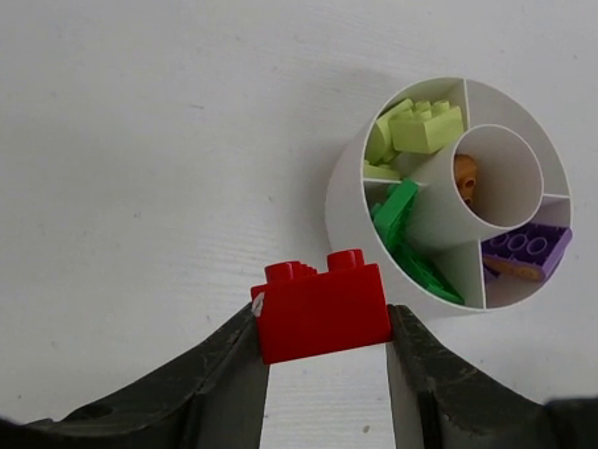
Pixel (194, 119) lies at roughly 372 millimeters from the camera.
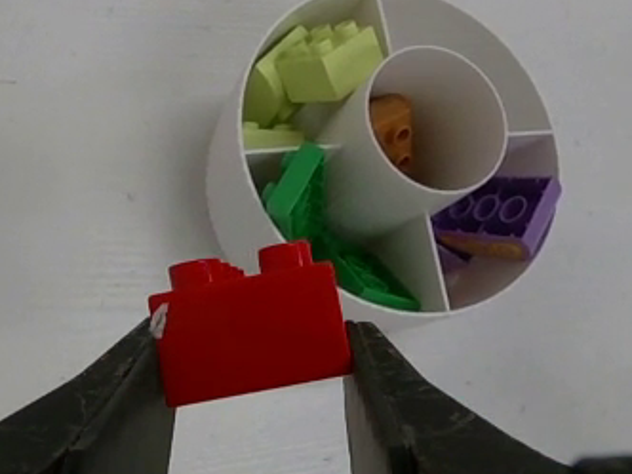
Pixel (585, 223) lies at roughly 455 millimeters from the camera.
